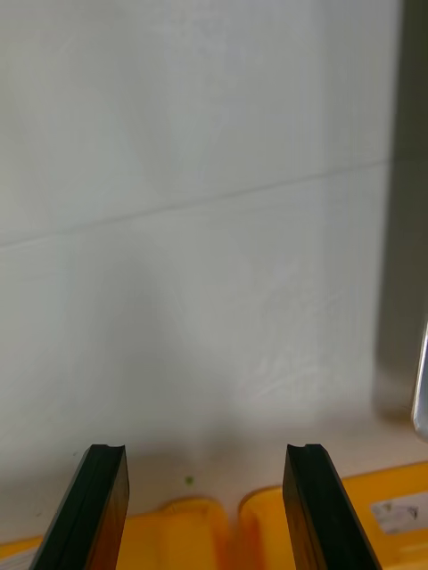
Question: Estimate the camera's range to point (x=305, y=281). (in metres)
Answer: approximately 0.191 metres

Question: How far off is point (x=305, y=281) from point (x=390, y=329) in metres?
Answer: approximately 0.066 metres

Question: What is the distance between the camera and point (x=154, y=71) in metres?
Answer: approximately 0.143 metres

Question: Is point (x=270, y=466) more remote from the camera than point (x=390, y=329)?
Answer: yes

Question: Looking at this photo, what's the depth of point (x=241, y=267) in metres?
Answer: approximately 0.182 metres

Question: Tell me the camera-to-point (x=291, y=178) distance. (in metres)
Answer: approximately 0.168 metres

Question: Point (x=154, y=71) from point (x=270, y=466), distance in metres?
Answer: approximately 0.251 metres

